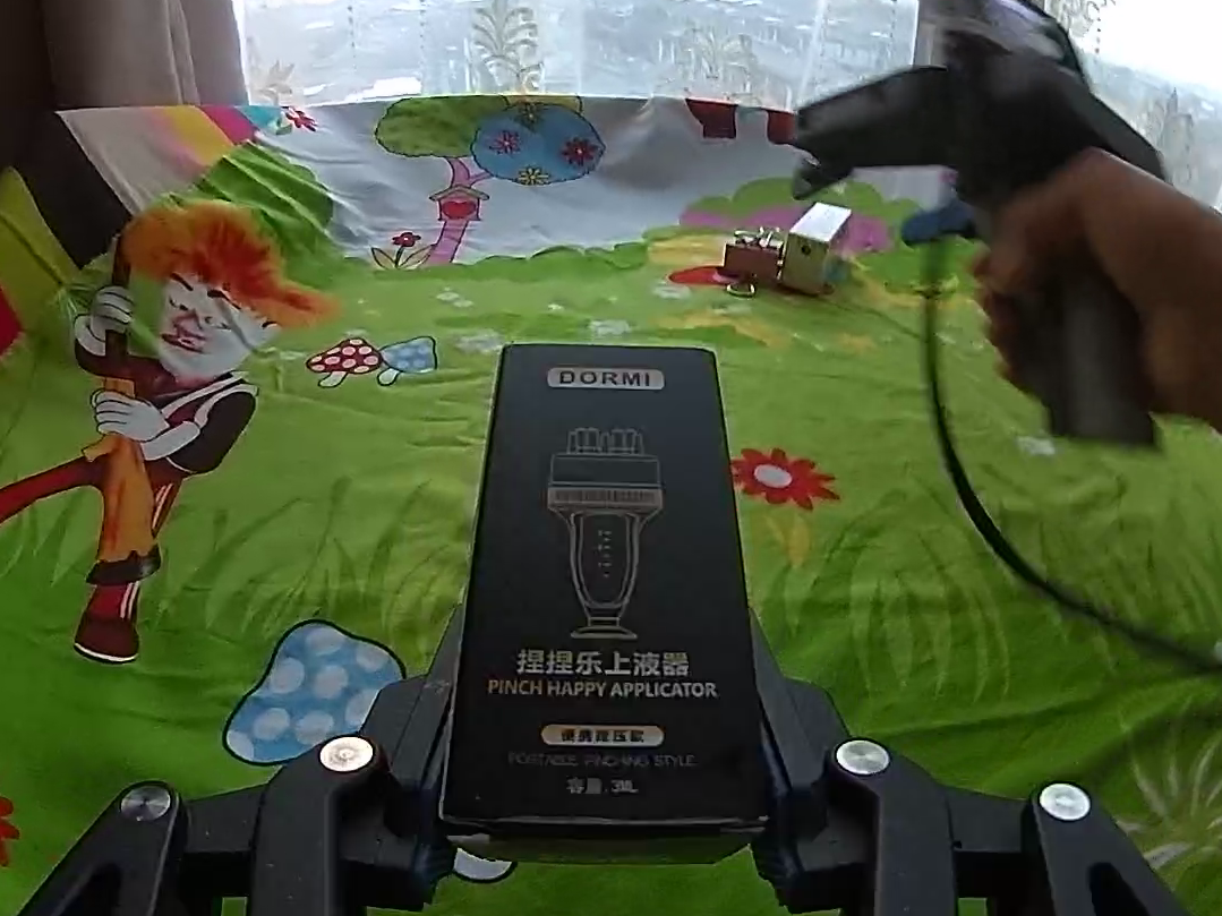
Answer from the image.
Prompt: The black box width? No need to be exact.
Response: Close to 4 centimeters.

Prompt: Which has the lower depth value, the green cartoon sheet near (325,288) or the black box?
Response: It's the black box.

